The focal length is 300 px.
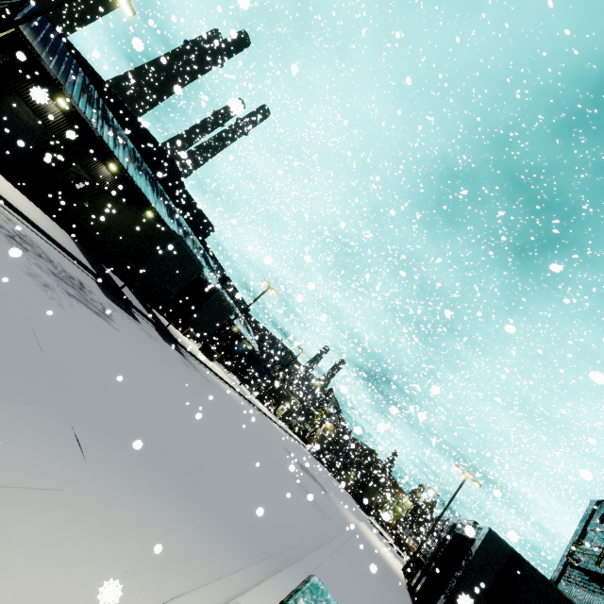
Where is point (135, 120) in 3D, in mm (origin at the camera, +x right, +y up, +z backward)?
(-13677, 14917, -24797)

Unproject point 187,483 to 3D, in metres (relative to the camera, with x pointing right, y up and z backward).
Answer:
(-2.34, -3.72, -6.18)

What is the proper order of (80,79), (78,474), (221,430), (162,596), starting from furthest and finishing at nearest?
(80,79), (221,430), (78,474), (162,596)

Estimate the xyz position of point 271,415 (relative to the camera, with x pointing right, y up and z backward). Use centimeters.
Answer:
(-455, -1689, -4484)

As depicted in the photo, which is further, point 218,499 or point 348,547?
point 348,547

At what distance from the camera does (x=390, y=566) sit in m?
20.4

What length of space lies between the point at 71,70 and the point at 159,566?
26808 mm

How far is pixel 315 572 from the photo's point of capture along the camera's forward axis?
7.42 metres

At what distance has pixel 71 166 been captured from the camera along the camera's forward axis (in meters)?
23.4

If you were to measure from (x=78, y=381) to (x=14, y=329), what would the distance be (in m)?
1.39

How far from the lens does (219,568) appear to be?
4.77 m

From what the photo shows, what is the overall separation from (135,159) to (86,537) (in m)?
27.5

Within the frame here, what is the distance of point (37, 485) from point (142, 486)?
74.3 inches

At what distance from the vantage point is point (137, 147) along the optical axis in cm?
2588

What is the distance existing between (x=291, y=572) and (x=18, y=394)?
19.3 feet

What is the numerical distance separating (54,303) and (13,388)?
15.8ft

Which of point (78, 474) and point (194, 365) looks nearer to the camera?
point (78, 474)

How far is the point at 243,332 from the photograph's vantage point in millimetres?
49562

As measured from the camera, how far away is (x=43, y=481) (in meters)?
3.35

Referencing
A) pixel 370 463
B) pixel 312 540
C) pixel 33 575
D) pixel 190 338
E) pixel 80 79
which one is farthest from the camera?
pixel 370 463

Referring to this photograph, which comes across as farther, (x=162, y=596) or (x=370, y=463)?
(x=370, y=463)

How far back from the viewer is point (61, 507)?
10.7ft

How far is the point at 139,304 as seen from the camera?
1998 centimetres
